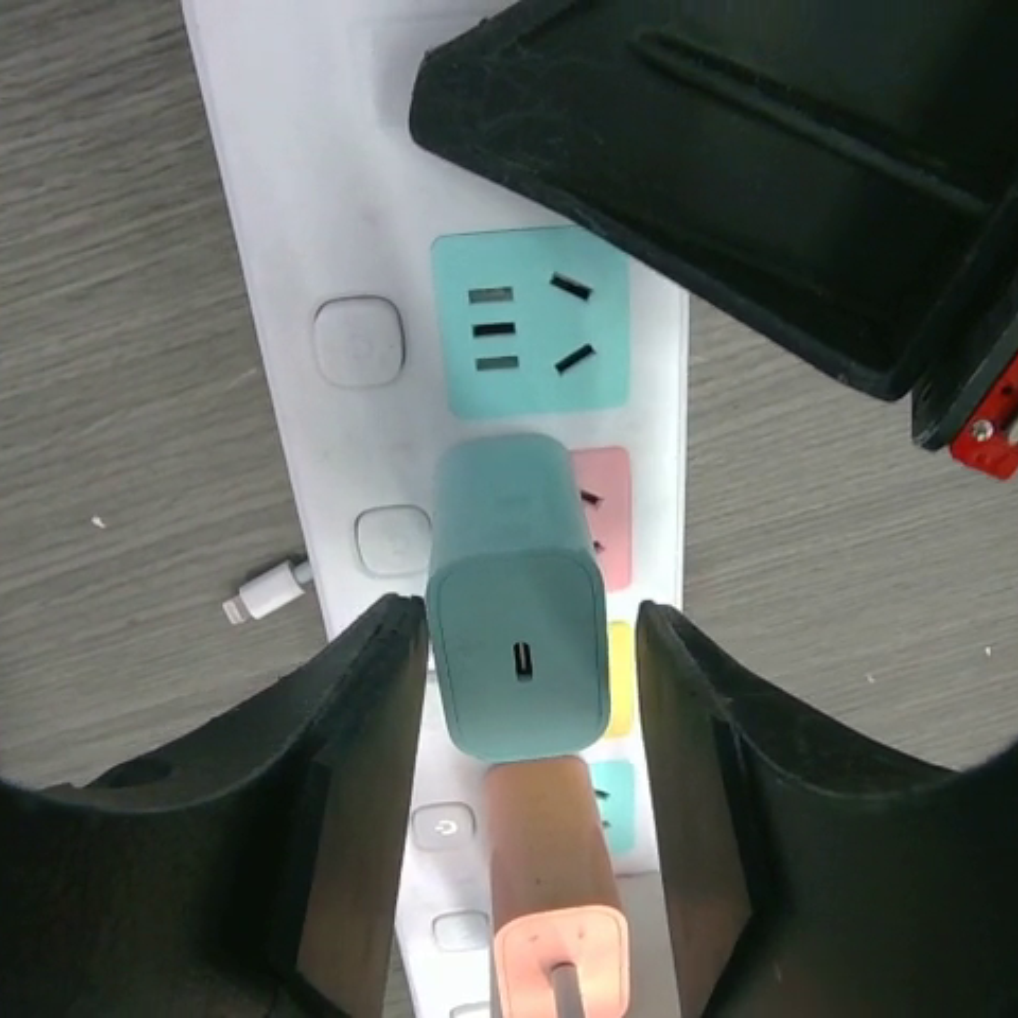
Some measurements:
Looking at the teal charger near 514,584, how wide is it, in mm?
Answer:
26 millimetres
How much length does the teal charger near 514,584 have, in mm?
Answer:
57 millimetres
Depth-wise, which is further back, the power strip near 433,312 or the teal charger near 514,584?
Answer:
The power strip
